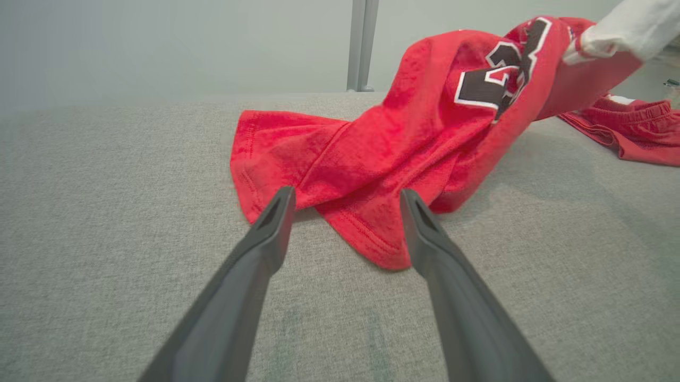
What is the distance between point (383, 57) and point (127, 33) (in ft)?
1.875

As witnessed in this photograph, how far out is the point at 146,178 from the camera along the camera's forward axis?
212 mm

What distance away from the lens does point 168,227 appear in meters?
0.177

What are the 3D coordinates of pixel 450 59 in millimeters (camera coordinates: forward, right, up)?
(173, 75, 83)

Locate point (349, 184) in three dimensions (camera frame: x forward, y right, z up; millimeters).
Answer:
(175, 7, -2)

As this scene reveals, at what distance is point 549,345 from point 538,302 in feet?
0.083

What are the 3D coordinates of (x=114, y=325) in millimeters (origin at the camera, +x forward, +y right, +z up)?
(133, -121, -78)

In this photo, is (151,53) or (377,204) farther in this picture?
(151,53)

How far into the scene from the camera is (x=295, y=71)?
634 millimetres

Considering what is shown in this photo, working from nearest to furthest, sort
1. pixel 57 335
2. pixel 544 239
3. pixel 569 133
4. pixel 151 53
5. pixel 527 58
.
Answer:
pixel 57 335 < pixel 527 58 < pixel 544 239 < pixel 569 133 < pixel 151 53

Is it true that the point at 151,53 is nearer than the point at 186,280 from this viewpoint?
No

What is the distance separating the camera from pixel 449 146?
0.169 m

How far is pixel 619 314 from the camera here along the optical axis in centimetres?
15.8

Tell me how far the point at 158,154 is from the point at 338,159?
178mm

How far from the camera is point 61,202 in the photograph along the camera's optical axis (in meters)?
0.188

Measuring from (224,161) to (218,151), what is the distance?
0.060 ft

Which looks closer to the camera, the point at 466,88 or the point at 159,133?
the point at 466,88

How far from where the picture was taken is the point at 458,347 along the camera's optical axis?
5.8 cm

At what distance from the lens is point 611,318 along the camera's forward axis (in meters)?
0.156

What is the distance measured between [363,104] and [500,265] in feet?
0.828

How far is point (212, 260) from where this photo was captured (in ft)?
0.533

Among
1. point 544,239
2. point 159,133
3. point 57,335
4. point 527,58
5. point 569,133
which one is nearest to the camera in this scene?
point 57,335

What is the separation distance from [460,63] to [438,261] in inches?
6.49
